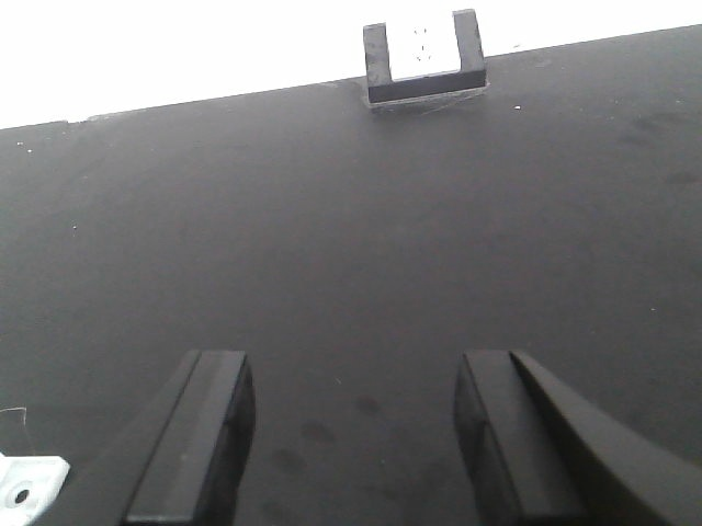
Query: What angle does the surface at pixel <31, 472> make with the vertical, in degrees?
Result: 77
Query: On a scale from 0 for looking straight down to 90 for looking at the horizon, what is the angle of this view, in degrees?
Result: 48
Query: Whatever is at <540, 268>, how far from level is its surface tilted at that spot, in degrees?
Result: 0
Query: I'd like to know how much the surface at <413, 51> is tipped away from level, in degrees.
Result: 33
